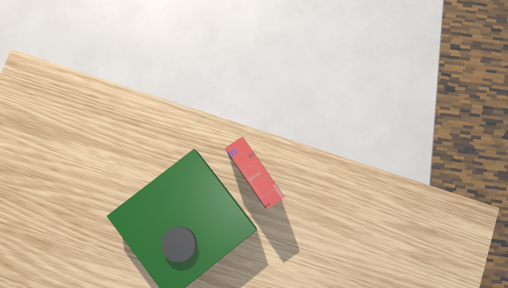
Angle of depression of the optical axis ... 83°
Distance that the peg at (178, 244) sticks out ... 0.4 inches
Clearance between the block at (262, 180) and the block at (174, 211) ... 0.8 inches
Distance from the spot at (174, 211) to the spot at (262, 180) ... 3.8 inches
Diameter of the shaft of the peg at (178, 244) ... 1.3 inches
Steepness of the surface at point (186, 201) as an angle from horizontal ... 0°
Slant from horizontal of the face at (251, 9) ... 0°
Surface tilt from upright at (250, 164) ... 90°
